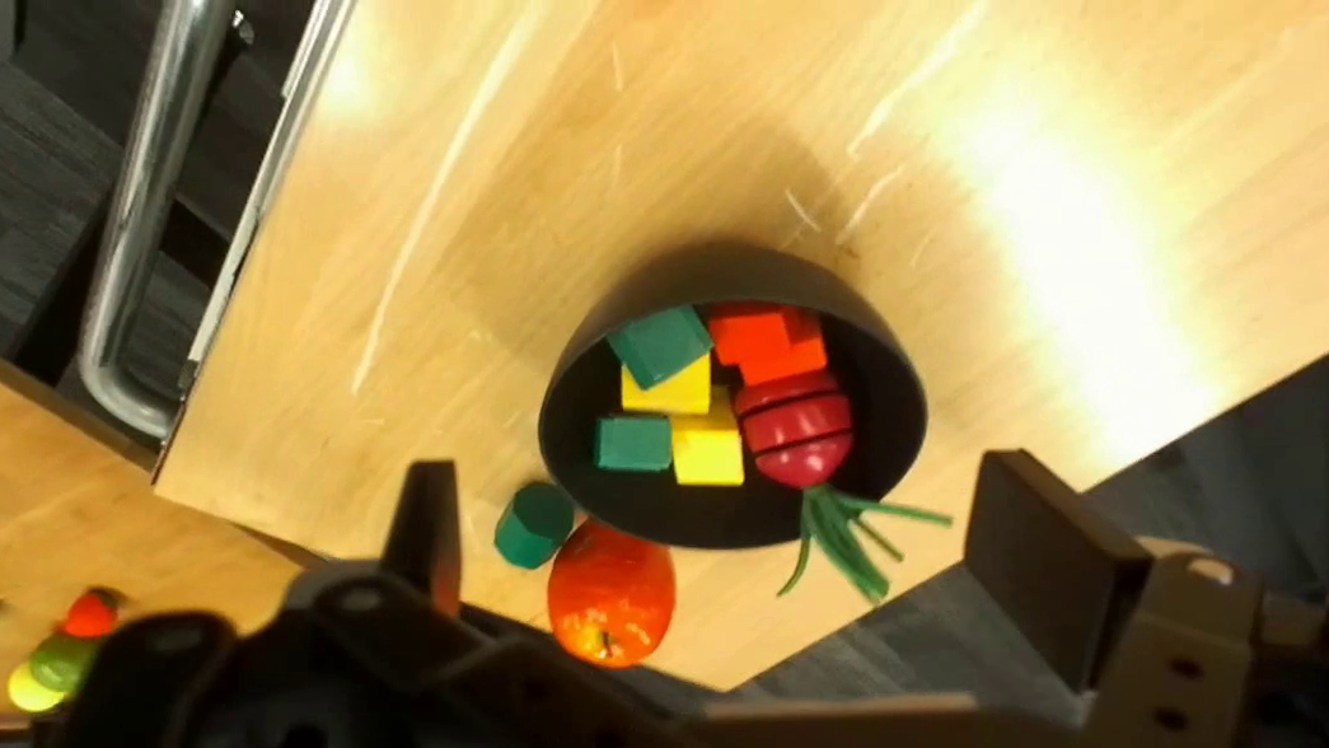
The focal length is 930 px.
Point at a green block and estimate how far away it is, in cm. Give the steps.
Location: (663, 341)
Opposite edges: (625, 364), (698, 321)
Size in pixels = √((698 − 625)² + (364 − 321)²) = 85 px
True size ≈ 3.7 cm
Distance = focal length × true size ÷ size in pixels = 930 × 3.7 ÷ 85 = 40.5 cm
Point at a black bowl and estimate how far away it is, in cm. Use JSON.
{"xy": [720, 271], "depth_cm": 39.0}
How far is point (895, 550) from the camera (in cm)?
55.4
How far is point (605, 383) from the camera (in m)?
0.456
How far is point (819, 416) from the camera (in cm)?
42.7
